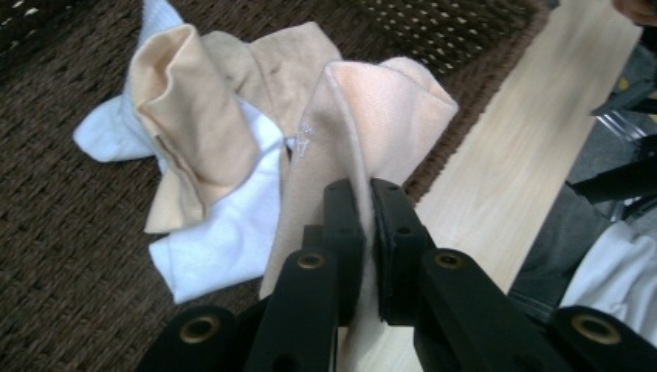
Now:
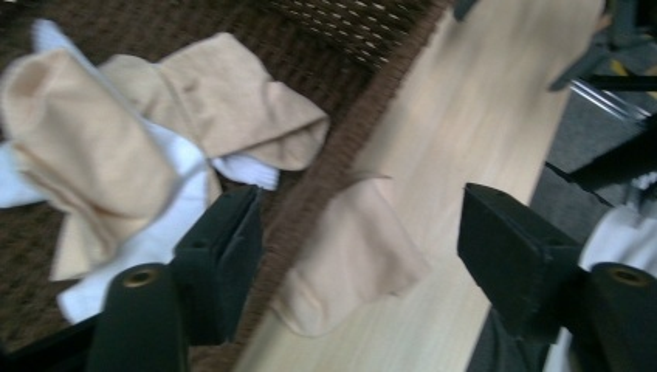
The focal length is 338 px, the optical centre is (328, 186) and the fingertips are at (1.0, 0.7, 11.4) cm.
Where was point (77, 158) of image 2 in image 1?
[189, 127]
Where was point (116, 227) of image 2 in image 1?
[207, 191]
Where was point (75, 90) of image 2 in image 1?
[195, 66]
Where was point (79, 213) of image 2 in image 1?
[187, 177]
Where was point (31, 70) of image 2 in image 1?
[159, 43]
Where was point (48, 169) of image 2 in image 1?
[168, 136]
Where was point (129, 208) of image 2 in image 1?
[220, 176]
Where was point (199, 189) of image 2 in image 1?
[274, 165]
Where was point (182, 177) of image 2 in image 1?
[262, 152]
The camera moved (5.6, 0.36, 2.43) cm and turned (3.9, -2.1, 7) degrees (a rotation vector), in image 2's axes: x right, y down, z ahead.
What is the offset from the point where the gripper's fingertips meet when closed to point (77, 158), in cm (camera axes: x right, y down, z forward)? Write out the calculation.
Match in image 1: (189, 127)
Lens distortion: small
With the camera's turn undone = (189, 127) rotated by (-3.9, 2.1, -7) degrees = (200, 167)
Disparity in x = 200 − 77 = 123 px
Pixels from centre = 200 − 328 = -128 px
Depth = (focal length × move right − pixels from centre × move ahead) / disparity = (338 × 5.6 − (-128) × 2.43) / 123 = (1892.8 − (-311.04)) / 123 = 2203.84 / 123 = 17.9 cm
Right of the camera ≈ -13.5 cm
Down from the camera ≈ -1.5 cm
From the fingertips = (right, down, depth) − fingertips = (-13.5, -1.5, 17.9) − (1.0, 0.7, 11.4) = (-14.5, -2.2, 6.5) cm
Is that point where the fingertips would close? no
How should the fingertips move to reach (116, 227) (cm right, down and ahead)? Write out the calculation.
Match in image 1: (207, 191)
Lens distortion: small
With the camera's turn undone = (207, 191) rotated by (-3.9, 2.1, -7) degrees = (223, 228)
Disparity in x = 223 − 116 = 107 px
Pixels from centre = 223 − 328 = -105 px
Depth = (focal length × move right − pixels from centre × move ahead) / disparity = (338 × 5.6 − (-105) × 2.43) / 107 = (1892.8 − (-255.15)) / 107 = 2147.95 / 107 = 20.1 cm
Right of the camera ≈ -12.8 cm
Down from the camera ≈ 2.4 cm
From the fingertips = (right, down, depth) − fingertips = (-12.8, 2.4, 20.1) − (1.0, 0.7, 11.4) = (-13.8, 1.7, 8.7) cm
Is that point where the fingertips would close? no
